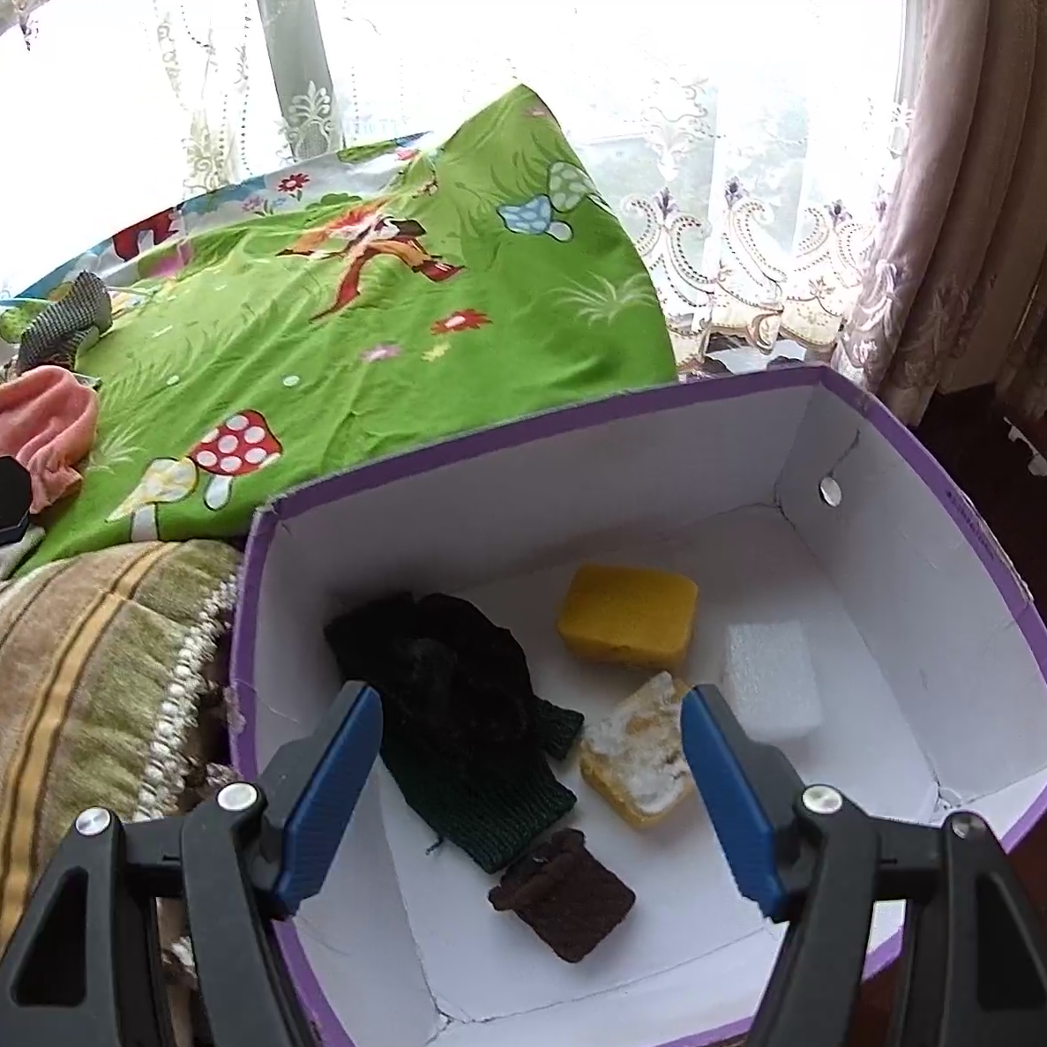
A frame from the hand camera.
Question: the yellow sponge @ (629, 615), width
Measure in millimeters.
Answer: Looks like 69 mm.

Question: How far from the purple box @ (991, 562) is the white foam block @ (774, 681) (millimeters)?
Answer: ~125 mm

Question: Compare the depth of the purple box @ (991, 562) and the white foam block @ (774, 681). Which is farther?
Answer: Farther: the white foam block

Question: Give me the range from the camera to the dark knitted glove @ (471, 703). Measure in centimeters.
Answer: Maybe 23.6 cm.

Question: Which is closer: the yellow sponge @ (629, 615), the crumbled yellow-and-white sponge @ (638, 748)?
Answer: The nearer one is the crumbled yellow-and-white sponge.

